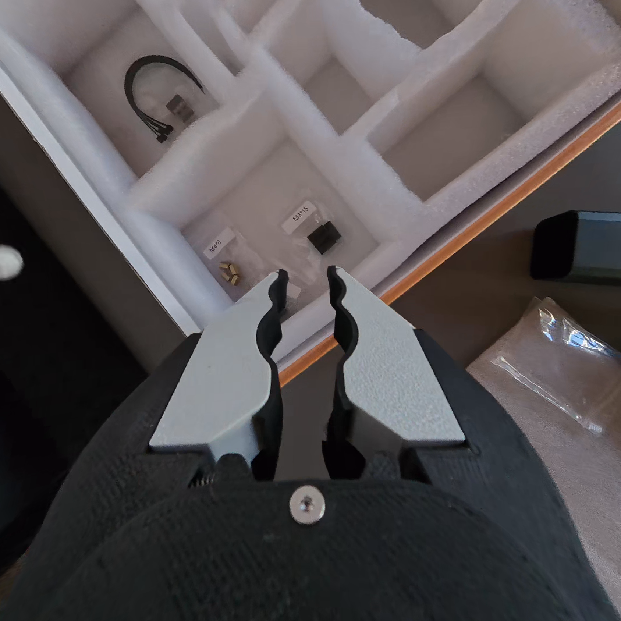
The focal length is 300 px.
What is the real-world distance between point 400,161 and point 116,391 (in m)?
0.297

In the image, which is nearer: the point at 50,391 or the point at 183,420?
the point at 183,420

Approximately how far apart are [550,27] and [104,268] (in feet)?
1.155

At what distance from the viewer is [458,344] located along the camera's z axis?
0.234 m

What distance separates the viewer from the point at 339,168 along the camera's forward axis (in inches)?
6.69

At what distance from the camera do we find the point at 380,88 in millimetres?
189

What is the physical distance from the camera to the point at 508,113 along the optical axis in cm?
20.2

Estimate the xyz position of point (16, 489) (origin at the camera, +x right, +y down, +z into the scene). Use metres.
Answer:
(-0.272, 0.165, 0.282)

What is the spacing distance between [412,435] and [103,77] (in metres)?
0.354

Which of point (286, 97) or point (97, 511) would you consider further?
point (286, 97)

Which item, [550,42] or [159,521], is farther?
[550,42]

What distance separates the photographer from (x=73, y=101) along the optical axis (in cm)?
22.0

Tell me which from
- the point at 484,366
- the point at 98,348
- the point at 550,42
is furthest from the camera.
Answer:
the point at 98,348

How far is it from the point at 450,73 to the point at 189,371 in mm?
210

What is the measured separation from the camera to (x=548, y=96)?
0.172 meters

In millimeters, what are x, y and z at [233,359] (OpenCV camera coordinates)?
(-22, 14, 86)

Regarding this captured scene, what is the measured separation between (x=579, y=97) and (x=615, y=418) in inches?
8.55

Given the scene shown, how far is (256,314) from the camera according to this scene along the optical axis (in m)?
0.103

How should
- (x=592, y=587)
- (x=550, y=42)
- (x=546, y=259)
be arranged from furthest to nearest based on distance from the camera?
(x=546, y=259), (x=550, y=42), (x=592, y=587)

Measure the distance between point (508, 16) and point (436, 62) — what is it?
4.4 centimetres

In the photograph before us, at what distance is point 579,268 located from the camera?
18.1 centimetres

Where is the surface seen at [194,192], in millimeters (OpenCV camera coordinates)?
(-85, -86, 213)

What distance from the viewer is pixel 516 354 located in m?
0.223
